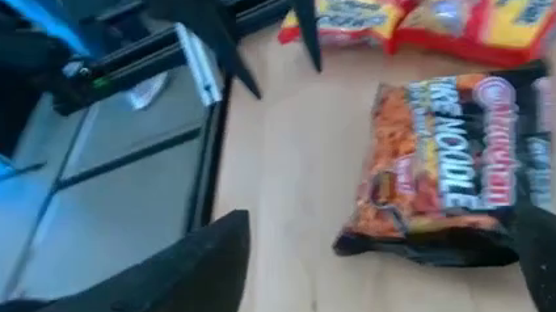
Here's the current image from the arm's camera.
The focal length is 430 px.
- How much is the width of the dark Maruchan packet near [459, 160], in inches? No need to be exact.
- My estimate is 4 inches.
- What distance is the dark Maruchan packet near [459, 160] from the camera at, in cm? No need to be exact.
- About 24 centimeters from the camera.
